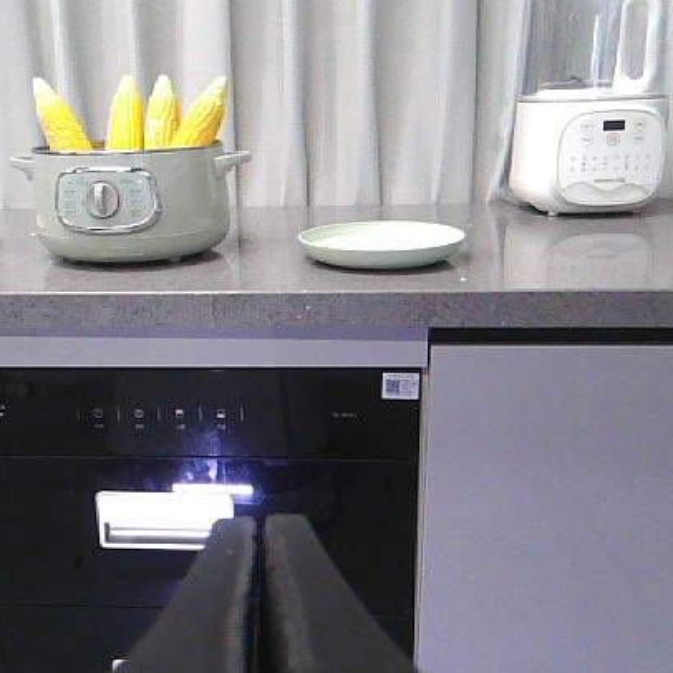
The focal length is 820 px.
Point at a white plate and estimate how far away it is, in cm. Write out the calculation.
Location: (385, 252)
Edges: (302, 244), (459, 244)
Span in pixels = 459 - 302 = 157 px
True span ≈ 19.5 cm
Depth = focal length * true span / span in pixels = 820 * 19.5 / 157 = 101.8 cm
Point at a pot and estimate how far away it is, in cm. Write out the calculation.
Location: (120, 206)
Edges: (35, 206), (227, 199)
Span in pixels = sqrt((227 - 35)^2 + (206 - 199)^2) = 192 px
True span ≈ 24.7 cm
Depth = focal length * true span / span in pixels = 820 * 24.7 / 192 = 105.5 cm
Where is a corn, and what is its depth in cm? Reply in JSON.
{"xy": [65, 133], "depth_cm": 118.8}
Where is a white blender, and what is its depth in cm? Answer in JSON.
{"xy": [590, 108], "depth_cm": 123.2}
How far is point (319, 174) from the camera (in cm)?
153.1
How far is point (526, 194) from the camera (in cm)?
133.0
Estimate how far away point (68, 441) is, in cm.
98.6
